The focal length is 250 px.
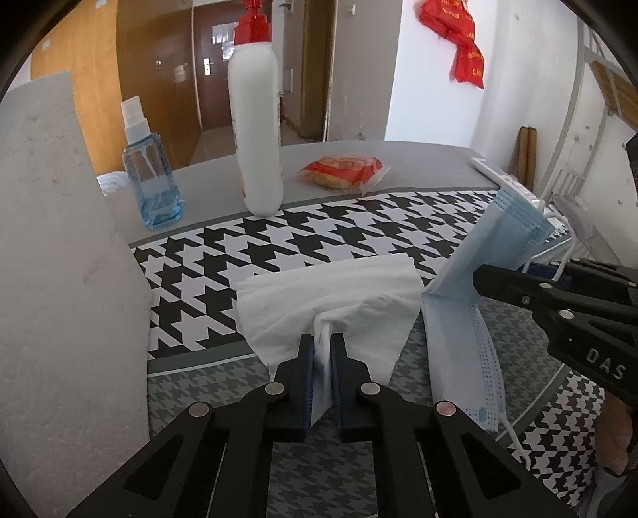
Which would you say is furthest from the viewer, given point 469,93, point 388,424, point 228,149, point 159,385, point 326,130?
point 228,149

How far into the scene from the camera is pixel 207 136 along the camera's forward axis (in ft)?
8.498

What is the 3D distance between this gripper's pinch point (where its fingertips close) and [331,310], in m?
0.018

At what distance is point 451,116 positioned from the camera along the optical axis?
1069 mm

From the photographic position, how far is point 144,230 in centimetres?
19.4

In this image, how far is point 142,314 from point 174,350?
0.100ft

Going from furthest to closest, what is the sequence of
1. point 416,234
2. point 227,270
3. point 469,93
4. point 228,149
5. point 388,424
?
point 228,149, point 469,93, point 416,234, point 227,270, point 388,424

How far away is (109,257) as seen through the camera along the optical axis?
0.302 feet

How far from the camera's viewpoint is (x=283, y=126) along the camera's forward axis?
2729mm

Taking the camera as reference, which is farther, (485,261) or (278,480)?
(485,261)

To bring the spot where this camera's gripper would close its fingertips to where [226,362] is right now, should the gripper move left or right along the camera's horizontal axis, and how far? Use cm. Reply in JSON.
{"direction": "left", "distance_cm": 5.2}

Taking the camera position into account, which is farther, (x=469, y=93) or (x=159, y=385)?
(x=469, y=93)

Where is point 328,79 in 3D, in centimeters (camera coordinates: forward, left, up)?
(143.4, -6.1, 151.9)

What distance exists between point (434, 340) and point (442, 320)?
0.60 inches

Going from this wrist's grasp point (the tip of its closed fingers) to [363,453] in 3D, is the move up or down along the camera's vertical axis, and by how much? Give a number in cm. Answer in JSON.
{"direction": "down", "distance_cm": 5.0}

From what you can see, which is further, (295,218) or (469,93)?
(469,93)

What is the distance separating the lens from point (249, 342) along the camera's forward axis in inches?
5.13

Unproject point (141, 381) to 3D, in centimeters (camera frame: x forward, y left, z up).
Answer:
(10.0, 9.9, -5.7)

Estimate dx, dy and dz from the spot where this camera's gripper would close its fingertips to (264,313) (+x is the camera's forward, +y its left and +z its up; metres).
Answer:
(0.003, 0.031, 0.014)

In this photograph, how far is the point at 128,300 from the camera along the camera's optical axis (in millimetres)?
107

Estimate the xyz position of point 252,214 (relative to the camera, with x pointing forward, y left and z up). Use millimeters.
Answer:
(209, 61, 56)

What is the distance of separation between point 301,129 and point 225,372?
2.820 m

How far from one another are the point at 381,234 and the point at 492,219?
0.104m

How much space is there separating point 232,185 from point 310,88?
2507 millimetres

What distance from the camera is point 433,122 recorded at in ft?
3.567

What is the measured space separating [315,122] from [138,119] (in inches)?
104.13

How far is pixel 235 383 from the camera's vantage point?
11.6 centimetres
